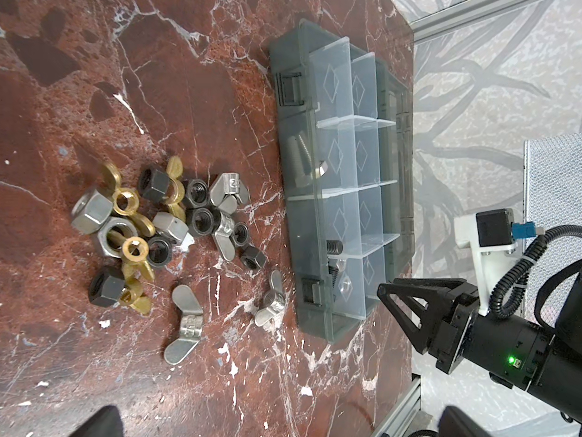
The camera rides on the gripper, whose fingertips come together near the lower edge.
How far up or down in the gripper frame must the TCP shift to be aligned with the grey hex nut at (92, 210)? The up/down offset of the grey hex nut at (92, 210) from the tool axis, in the gripper's own frame, is 2.7 cm up.
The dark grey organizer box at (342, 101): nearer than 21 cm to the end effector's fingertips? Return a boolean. false
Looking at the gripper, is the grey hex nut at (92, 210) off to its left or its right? For the grey hex nut at (92, 210), it's left.
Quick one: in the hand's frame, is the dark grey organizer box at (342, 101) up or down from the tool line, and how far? The up/down offset of the dark grey organizer box at (342, 101) from the tool axis, in the gripper's own frame, is 6.7 cm up.
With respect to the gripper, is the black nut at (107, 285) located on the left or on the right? I'm going with left.
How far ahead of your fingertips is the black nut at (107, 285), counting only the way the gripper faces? Approx. 9.3 cm.
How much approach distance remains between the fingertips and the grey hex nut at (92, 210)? The grey hex nut at (92, 210) is 10.2 cm ahead.
